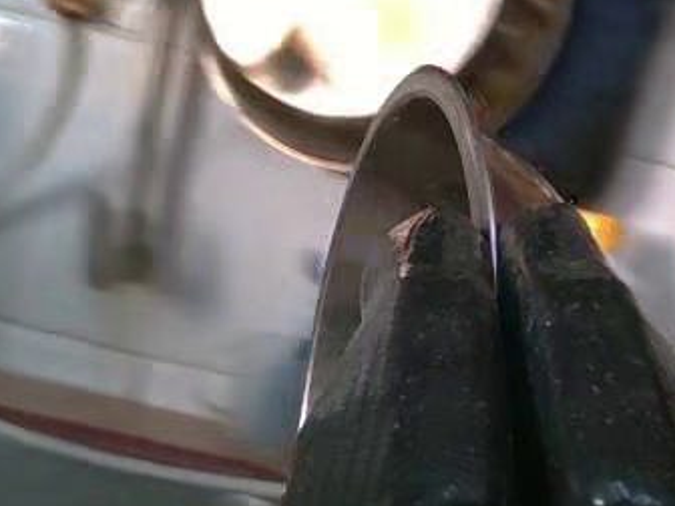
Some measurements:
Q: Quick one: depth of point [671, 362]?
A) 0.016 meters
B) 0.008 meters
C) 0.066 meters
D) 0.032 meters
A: C) 0.066 meters
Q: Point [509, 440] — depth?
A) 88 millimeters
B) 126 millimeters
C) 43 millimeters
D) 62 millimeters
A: D) 62 millimeters
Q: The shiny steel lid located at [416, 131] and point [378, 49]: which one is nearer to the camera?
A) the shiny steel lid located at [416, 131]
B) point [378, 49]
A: A) the shiny steel lid located at [416, 131]
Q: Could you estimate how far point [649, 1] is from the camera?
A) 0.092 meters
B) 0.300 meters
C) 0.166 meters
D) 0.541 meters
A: D) 0.541 meters
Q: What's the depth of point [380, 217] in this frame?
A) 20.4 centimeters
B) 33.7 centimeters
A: A) 20.4 centimeters
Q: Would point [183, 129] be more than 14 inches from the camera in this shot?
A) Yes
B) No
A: A) Yes
